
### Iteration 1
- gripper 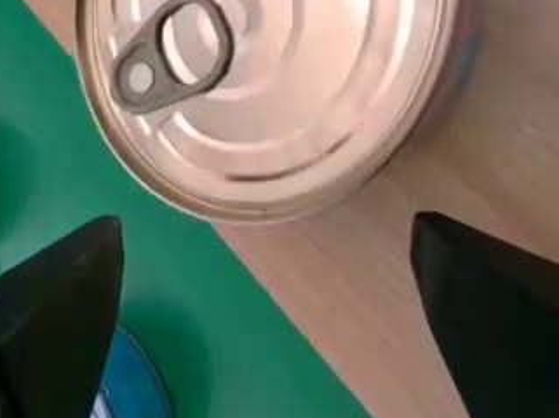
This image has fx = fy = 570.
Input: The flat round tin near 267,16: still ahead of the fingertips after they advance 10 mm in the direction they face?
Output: Yep
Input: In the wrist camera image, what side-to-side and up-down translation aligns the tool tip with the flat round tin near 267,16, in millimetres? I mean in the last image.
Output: 1 mm right and 40 mm up, roughly.

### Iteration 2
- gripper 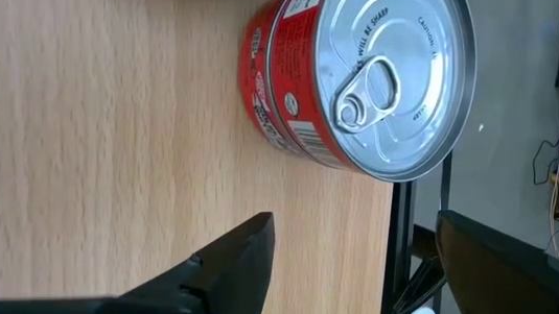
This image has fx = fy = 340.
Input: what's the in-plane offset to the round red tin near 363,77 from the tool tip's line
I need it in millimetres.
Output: Move 5 mm right and 44 mm up.

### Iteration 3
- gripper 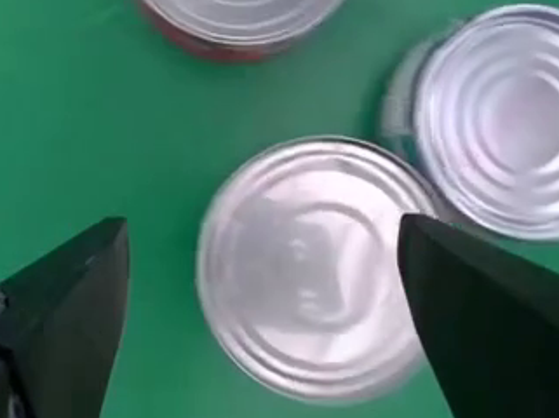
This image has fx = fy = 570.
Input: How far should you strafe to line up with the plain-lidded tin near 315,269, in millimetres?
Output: Probably 26 mm right.

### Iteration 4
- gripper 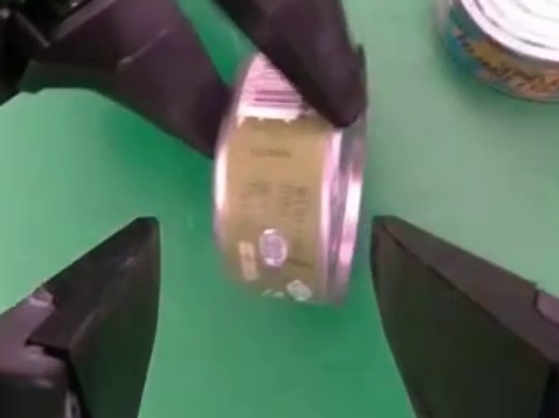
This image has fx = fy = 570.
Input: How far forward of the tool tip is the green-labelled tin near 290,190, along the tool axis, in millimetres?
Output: Roughly 39 mm.
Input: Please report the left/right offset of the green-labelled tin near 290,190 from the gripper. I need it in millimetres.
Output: 10 mm right or so.
